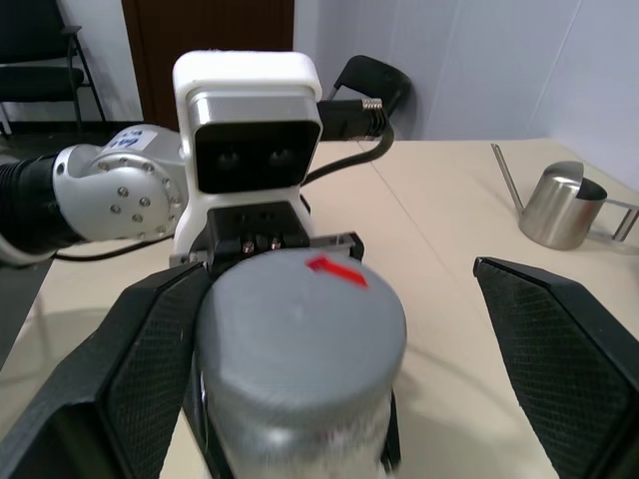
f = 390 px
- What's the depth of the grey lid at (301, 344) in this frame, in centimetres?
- About 8.3cm.
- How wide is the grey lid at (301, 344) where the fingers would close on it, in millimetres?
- About 47mm across.
